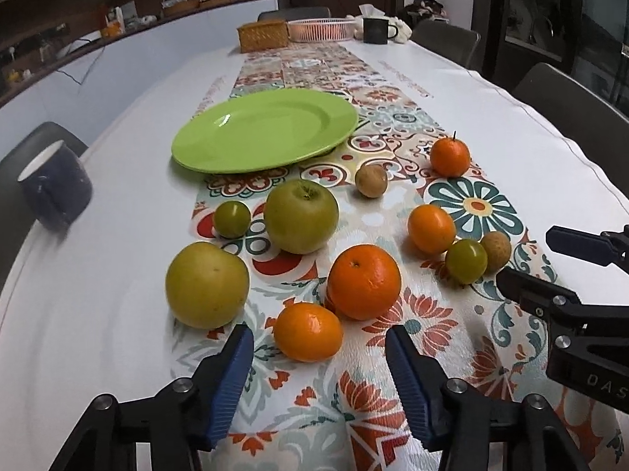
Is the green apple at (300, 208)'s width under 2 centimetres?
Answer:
No.
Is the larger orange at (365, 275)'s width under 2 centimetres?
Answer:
No.
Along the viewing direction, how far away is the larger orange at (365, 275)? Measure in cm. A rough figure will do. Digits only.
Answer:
15
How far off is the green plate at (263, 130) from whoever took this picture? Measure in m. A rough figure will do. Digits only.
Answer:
0.31
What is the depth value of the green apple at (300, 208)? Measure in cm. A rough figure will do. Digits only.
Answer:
17
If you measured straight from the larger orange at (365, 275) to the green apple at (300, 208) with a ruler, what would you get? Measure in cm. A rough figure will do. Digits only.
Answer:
6
